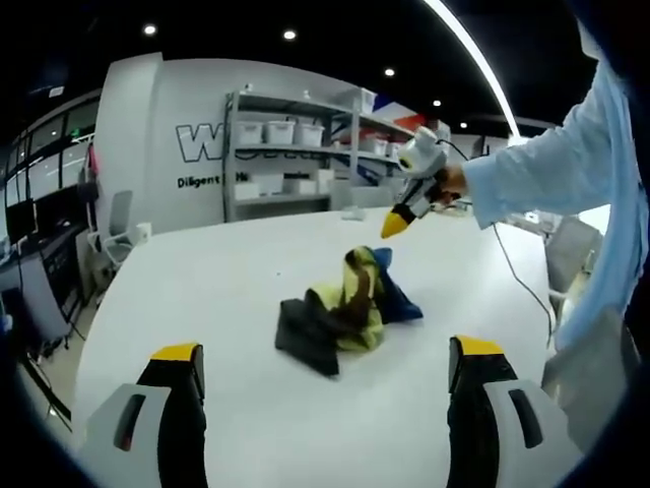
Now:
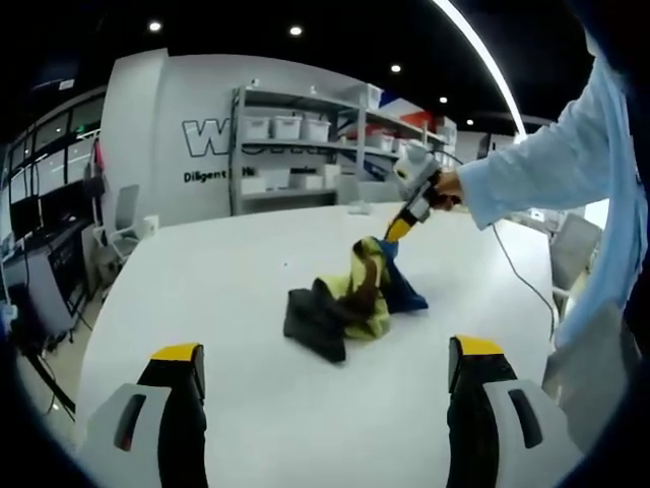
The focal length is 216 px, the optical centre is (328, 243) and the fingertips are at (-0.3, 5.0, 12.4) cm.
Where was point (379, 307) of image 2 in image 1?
[373, 318]
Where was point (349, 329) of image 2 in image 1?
[342, 341]
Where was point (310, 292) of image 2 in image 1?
[302, 302]
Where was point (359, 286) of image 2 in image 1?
[351, 297]
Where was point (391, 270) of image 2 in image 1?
[384, 280]
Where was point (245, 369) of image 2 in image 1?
[238, 381]
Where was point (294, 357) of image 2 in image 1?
[287, 370]
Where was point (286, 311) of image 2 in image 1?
[278, 323]
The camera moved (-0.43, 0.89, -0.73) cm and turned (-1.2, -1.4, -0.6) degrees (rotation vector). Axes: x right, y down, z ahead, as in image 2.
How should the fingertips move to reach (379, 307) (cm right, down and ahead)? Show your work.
In image 1: (373, 318)
Lens distortion: small
Without the rotation = (373, 318) rotated by (1.2, 1.4, 0.6) degrees = (377, 314)
Parallax in y = 314 - 307 = 7 px, too small to triangulate
Depth ~ 32.1 cm
Right of the camera ~ 8.0 cm
Down from the camera ~ 10.0 cm
Offset = (right, down, depth) - fingertips = (8.0, 10.0, 32.1) - (-0.3, 5.0, 12.4) = (8.3, 5.0, 19.7) cm
If I closed now, would that point be between the fingertips? no
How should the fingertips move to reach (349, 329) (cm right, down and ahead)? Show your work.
In image 1: (342, 341)
Lens distortion: small
Without the rotation = (342, 341) rotated by (1.2, 1.4, 0.6) degrees = (346, 336)
Parallax in y = 336 - 329 = 7 px, too small to triangulate
Depth ~ 30.4 cm
Right of the camera ~ 3.2 cm
Down from the camera ~ 12.9 cm
Offset = (right, down, depth) - fingertips = (3.2, 12.9, 30.4) - (-0.3, 5.0, 12.4) = (3.5, 7.9, 18.0) cm
If I closed now, would that point be between the fingertips? no
